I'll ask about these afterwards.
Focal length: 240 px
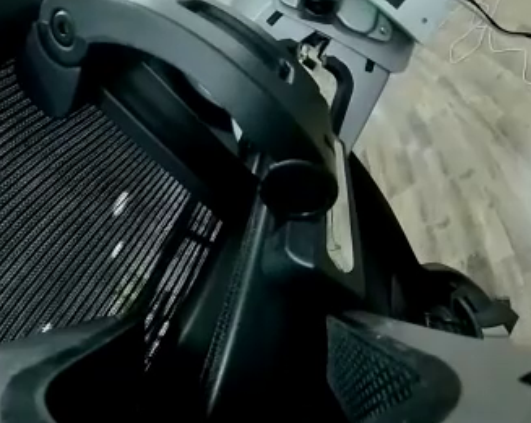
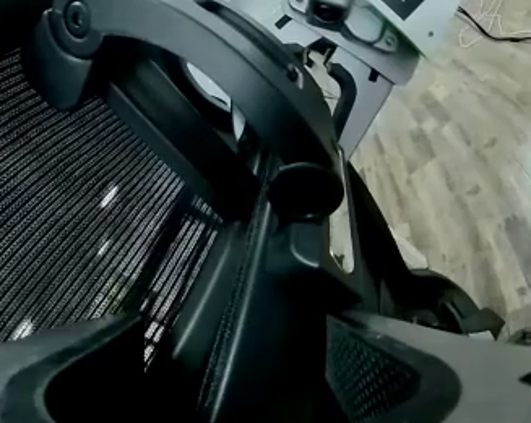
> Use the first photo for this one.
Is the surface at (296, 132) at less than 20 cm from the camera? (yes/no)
Yes
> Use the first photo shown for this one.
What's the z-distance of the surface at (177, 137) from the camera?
The camera is 11.5 cm from the surface at (177, 137).
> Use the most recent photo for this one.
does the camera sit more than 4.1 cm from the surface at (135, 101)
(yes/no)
Yes
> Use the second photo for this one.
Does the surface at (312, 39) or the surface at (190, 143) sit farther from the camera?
The surface at (312, 39) is further away.
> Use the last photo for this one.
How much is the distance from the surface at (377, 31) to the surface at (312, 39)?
Just about 4.5 cm.
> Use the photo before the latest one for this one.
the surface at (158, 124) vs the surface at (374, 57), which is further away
Looks like the surface at (374, 57).
